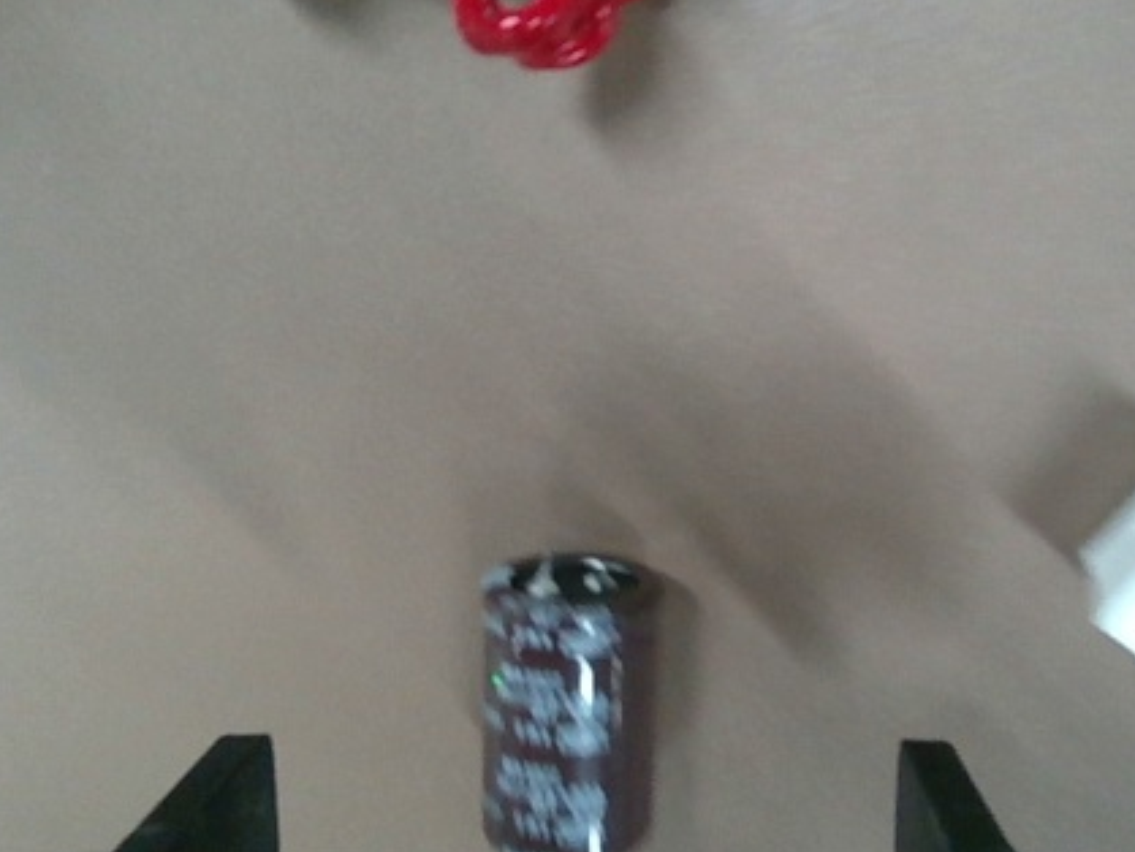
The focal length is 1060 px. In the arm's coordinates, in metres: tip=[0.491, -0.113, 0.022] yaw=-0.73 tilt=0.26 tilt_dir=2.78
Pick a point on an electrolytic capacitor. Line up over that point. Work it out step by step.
Electrolytic capacitor: at (568, 706)
Spot straight below the gripper: (590, 788)
Offset right in the image ≈ -0.003 m
Offset up in the image ≈ 0.014 m
Image right, in the arm's axes = (cos(yaw), sin(yaw)) = (cos(-0.73), sin(-0.73)) = (0.745, -0.667)
Image up, in the arm's axes = (-sin(yaw), cos(yaw)) = (0.667, 0.745)
Move = offset right × image right + offset up × image up = -0.003 × (0.745, -0.667) + 0.014 × (0.667, 0.745) = (0.007, 0.012) m
Target = tip + move = (0.491, -0.113) + (0.007, 0.012) = (0.498, -0.101) m
Length of the move = √(0.007² + 0.012²) = 0.014 m
Lined up before the move (within 0.02 m)? 0.014 < 0.02, so yes
